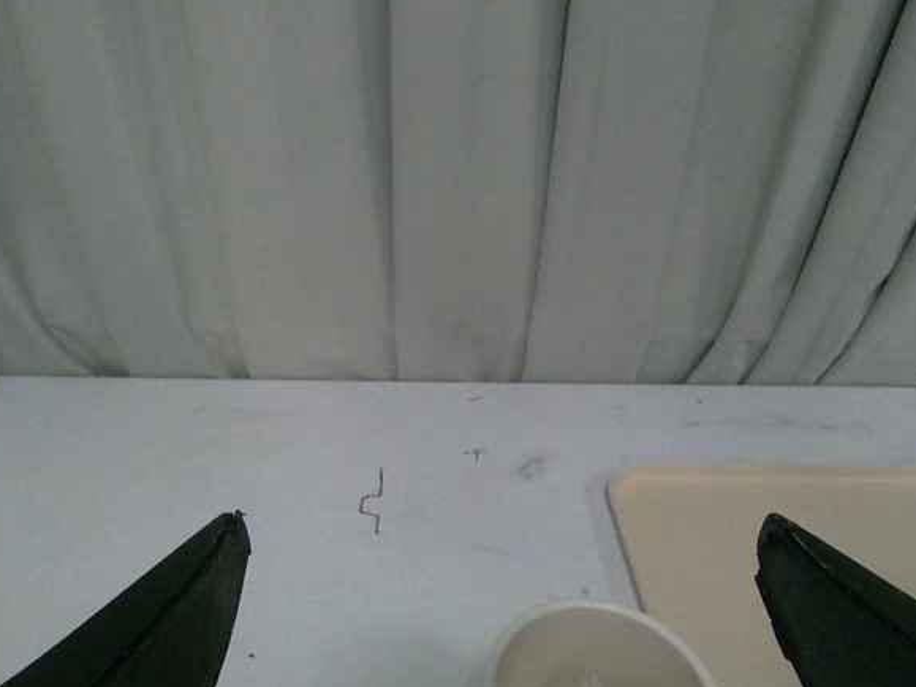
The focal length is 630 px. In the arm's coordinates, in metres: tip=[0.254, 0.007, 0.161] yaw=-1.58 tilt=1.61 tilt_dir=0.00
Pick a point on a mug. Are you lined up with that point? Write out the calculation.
Mug: pixel (606, 679)
Going straight down, the gripper lands: below the picture
Offset right in the picture ≈ 0.081 m
Offset up in the picture ≈ 0.122 m
Picture right, in the arm's axes = (cos(yaw), sin(yaw)) = (cos(-1.58), sin(-1.58)) = (-0.009, -1.000)
Picture up, in the arm's axes = (-sin(yaw), cos(yaw)) = (1.000, -0.009)
Move = offset right × picture right + offset up × picture up = 0.081 × (-0.009, -1.000) + 0.122 × (1.000, -0.009) = (0.121, -0.082) m
Target = tip + move = (0.254, 0.007) + (0.121, -0.082) = (0.375, -0.075) m
Length of the move = √(0.121² + (-0.082)²) = 0.146 m
Lined up (within 0.02 m)? 0.146 ≥ 0.02, so no
